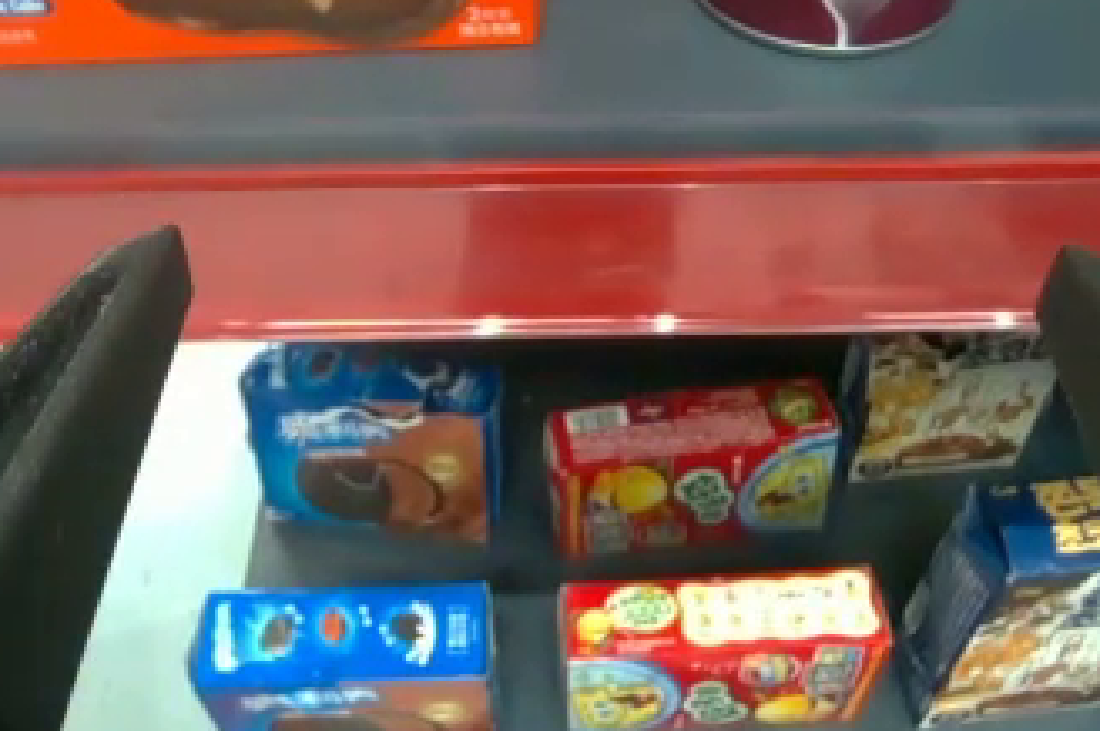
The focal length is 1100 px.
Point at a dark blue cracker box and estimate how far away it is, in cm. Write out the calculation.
Pixel: (337, 672)
Endpoints: (193, 678), (491, 668)
Apparent size = √((491 - 193)² + (678 - 668)²) = 298 px
True size ≈ 13.2 cm
Distance = focal length · true size / apparent size = 1100 · 13.2 / 298 = 48.7 cm
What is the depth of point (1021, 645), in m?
0.478
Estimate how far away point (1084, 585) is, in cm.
44.3
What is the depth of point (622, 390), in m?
0.592
